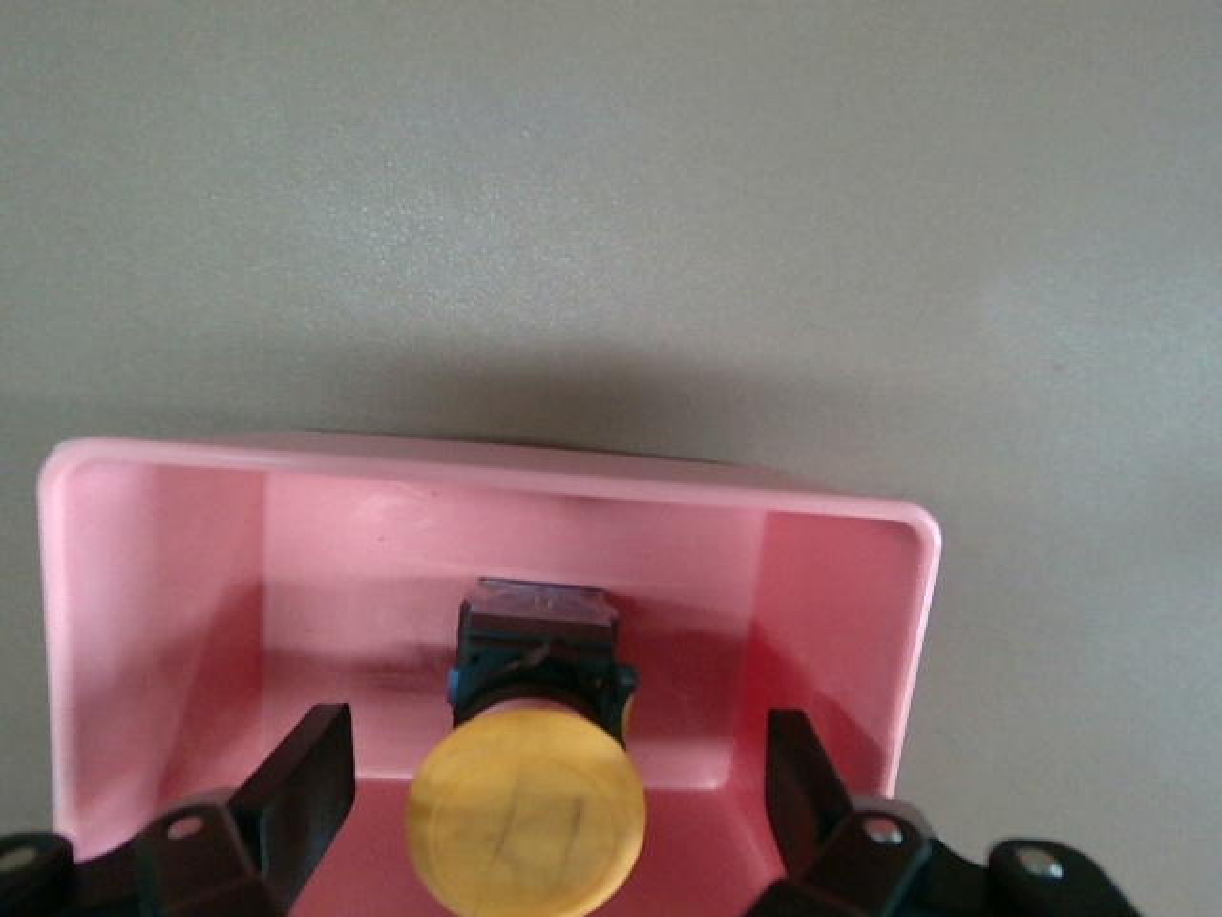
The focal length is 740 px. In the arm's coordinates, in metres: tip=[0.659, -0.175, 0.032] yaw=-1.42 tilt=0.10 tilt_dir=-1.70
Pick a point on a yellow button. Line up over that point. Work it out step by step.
Yellow button: pixel (529, 812)
Going straight down, the gripper lands at: (567, 730)
Error right in the picture ≈ -0.007 m
Error up in the picture ≈ 0.011 m (measured in the arm's xy plane; from this camera angle, the point appears below the landing spot)
Picture right, in the arm's axes = (cos(yaw), sin(yaw)) = (cos(-1.42), sin(-1.42)) = (0.150, -0.989)
Picture up, in the arm's axes = (-sin(yaw), cos(yaw)) = (0.989, 0.150)
Move = error right × picture right + error up × picture up = -0.007 × (0.150, -0.989) + 0.011 × (0.989, 0.150) = (0.010, 0.009) m
Goal = tip + move = (0.659, -0.175) + (0.010, 0.009) = (0.669, -0.166) m
Distance to move = √(0.010² + 0.009²) = 0.013 m
Lined up before moving (within 0.02 m)? 0.013 < 0.02, so yes
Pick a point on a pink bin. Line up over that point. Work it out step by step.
Pink bin: pixel (155, 575)
Going straight down, the gripper lands at: (567, 730)
Error right in the picture ≈ -0.075 m
Error up in the picture ≈ 0.043 m
Picture right, in the arm's axes = (cos(yaw), sin(yaw)) = (cos(-1.42), sin(-1.42)) = (0.150, -0.989)
Picture up, in the arm's axes = (-sin(yaw), cos(yaw)) = (0.989, 0.150)
Move = error right × picture right + error up × picture up = -0.075 × (0.150, -0.989) + 0.043 × (0.989, 0.150) = (0.031, 0.081) m
Goal = tip + move = (0.659, -0.175) + (0.031, 0.081) = (0.690, -0.094) m
Distance to move = √(0.031² + 0.081²) = 0.087 m
Lined up before moving (within 0.02 m)? 0.087 ≥ 0.02, so no
